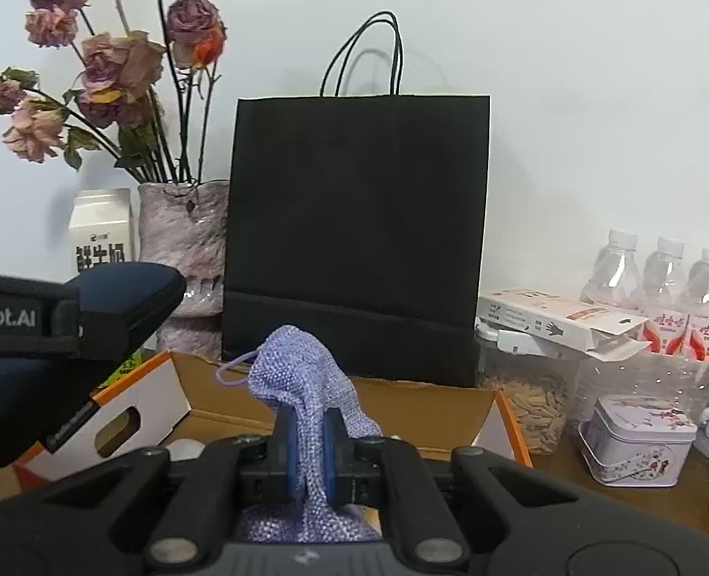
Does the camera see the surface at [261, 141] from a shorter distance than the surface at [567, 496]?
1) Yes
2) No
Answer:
2
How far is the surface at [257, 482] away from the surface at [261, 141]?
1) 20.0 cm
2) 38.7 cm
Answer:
2
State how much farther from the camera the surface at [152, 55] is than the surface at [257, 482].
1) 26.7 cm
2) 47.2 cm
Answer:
1
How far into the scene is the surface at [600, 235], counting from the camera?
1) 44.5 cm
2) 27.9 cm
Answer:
1
